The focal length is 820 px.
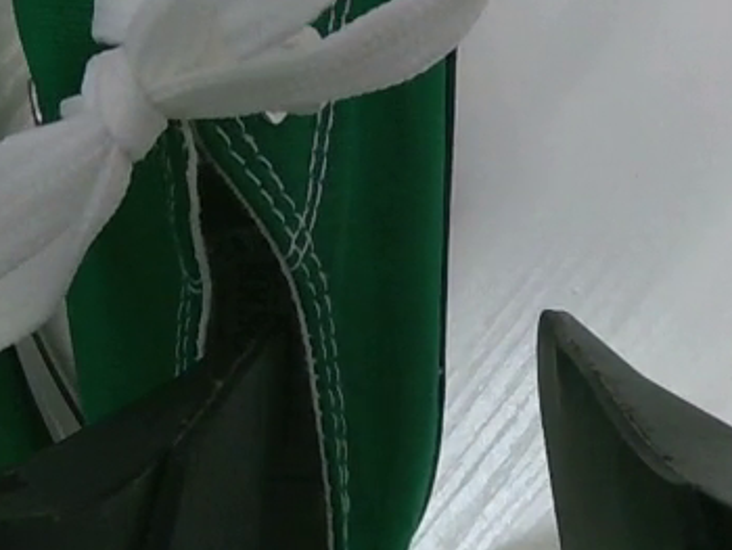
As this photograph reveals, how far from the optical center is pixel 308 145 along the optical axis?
0.110 meters

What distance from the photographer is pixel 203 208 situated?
0.113m

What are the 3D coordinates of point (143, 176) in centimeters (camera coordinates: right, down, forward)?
(-3.0, -1.4, 11.3)

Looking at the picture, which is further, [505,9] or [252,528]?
[505,9]

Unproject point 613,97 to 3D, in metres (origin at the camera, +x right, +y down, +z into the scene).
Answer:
(0.056, -0.040, 0.180)

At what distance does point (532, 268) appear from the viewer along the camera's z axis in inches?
7.37

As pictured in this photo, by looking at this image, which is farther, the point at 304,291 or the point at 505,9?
the point at 505,9

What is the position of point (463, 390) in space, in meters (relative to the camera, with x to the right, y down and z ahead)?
(0.023, 0.027, 0.192)

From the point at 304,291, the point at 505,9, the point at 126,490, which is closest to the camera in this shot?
the point at 126,490

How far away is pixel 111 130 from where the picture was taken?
8.0cm

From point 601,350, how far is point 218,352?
5.6 cm

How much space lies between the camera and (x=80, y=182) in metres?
0.080

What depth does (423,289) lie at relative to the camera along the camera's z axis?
148mm

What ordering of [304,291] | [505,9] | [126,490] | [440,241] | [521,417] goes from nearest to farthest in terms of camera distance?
[126,490]
[304,291]
[440,241]
[505,9]
[521,417]

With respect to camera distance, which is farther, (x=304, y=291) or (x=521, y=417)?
(x=521, y=417)

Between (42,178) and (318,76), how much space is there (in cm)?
2.9

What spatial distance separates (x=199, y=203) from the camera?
112 mm

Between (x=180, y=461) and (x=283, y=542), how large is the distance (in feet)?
0.150

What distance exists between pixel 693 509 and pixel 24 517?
5.0 cm

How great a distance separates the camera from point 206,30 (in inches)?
3.21

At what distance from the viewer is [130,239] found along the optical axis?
0.395ft

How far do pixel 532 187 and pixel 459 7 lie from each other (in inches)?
3.93

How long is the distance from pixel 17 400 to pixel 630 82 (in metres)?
0.142
